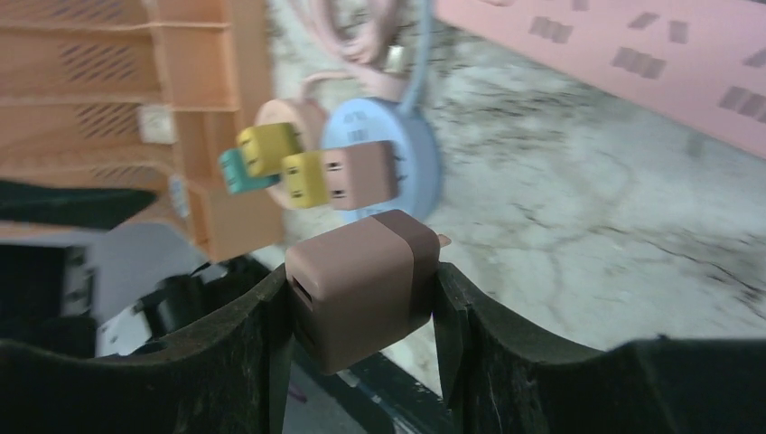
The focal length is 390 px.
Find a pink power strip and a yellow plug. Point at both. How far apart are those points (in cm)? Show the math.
Pink power strip: at (671, 53), depth ≈ 15.1 cm
Yellow plug: at (302, 176), depth ≈ 28.2 cm
Offset in the image plane ≈ 17.5 cm
Depth offset = 28.2 - 15.1 = 13.1 cm
Distance = √(offset in the image plane² + depth offset²) = √(17.5² + 13.1²) = 21.9 cm
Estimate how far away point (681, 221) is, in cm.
18.7
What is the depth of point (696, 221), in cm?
18.2
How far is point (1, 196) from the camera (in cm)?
17.6
